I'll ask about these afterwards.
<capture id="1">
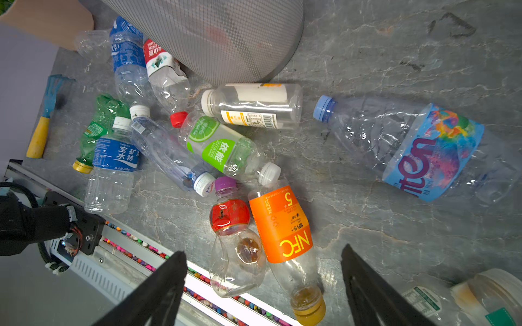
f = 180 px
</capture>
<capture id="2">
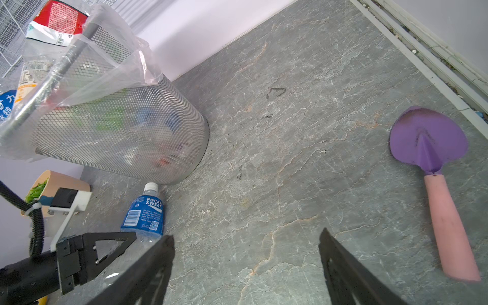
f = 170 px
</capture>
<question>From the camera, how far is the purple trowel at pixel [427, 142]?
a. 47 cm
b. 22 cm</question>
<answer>b</answer>
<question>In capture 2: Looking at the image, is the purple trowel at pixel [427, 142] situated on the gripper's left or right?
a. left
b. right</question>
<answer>b</answer>
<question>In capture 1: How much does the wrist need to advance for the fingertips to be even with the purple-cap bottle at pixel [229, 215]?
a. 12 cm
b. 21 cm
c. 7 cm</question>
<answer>a</answer>
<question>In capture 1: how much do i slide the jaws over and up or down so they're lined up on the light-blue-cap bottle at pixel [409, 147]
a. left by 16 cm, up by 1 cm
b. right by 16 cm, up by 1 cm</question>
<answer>b</answer>
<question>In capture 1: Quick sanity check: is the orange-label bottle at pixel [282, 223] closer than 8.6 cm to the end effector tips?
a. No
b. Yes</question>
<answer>a</answer>
